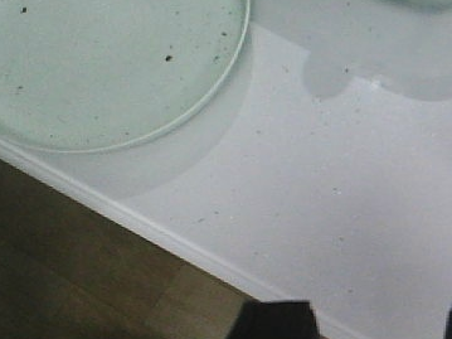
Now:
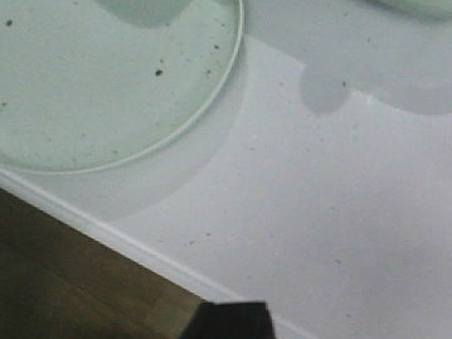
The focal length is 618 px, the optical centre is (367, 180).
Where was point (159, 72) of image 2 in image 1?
[168, 57]
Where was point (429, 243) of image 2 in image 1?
[429, 222]
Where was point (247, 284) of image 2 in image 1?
[253, 260]
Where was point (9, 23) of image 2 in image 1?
[24, 10]
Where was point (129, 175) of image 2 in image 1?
[139, 156]
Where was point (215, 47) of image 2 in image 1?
[223, 34]
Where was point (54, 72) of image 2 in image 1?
[67, 57]
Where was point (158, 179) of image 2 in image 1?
[167, 160]
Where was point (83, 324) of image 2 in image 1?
[84, 322]
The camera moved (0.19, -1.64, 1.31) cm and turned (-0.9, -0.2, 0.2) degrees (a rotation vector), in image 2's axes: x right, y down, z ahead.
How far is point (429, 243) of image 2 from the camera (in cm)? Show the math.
Match in image 1: (429, 222)
Lens distortion: small
With the camera's turn undone = (429, 222) rotated by (0.9, 0.2, -0.2) degrees = (431, 212)
Disparity in y = 212 - 243 = -31 px
Pixels from centre = 212 - 180 = 32 px
Depth = (focal length × move down - pixels from centre × move ahead) / disparity = (618 × (-1.64) - 32 × 1.31) / (-31) = (-1013.52 - 41.92) / (-31) = -1055.44 / (-31) = 34.0 cm
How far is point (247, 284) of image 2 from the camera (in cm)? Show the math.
Match in image 1: (253, 260)
Lens distortion: small
With the camera's turn undone = (253, 260) rotated by (0.9, 0.2, -0.2) degrees = (256, 250)
Disparity in y = 250 - 284 = -34 px
Pixels from centre = 250 - 180 = 70 px
Depth = (focal length × move down - pixels from centre × move ahead) / disparity = (618 × (-1.64) - 70 × 1.31) / (-34) = (-1013.52 - 91.7) / (-34) = -1105.22 / (-34) = 32.5 cm
